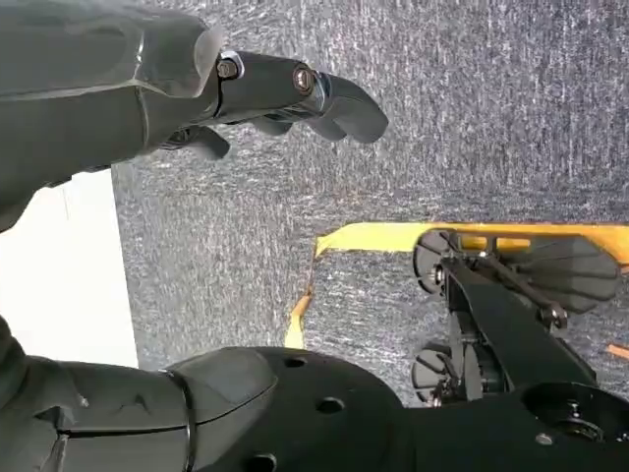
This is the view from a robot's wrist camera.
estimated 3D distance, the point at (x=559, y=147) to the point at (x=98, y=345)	106.0 cm
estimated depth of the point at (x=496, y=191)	54.6 cm
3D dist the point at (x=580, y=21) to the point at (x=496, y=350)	39.3 cm
